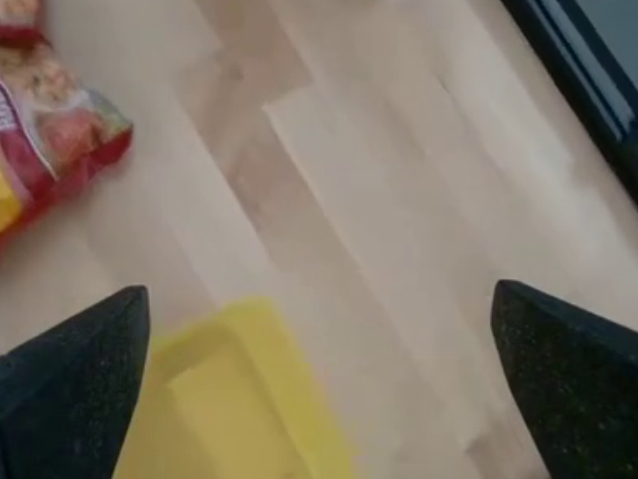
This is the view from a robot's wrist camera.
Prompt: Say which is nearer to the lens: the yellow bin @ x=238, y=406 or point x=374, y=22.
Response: Going with the yellow bin @ x=238, y=406.

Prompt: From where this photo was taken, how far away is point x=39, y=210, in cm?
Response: I'd estimate 27.1 centimeters.

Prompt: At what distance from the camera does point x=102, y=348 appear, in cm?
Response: Approximately 8.2 centimeters.

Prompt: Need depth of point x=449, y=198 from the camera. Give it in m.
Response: 0.397 meters from the camera.

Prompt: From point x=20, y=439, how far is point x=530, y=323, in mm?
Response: Approximately 79 millimeters.

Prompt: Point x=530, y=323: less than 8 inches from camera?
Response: Yes

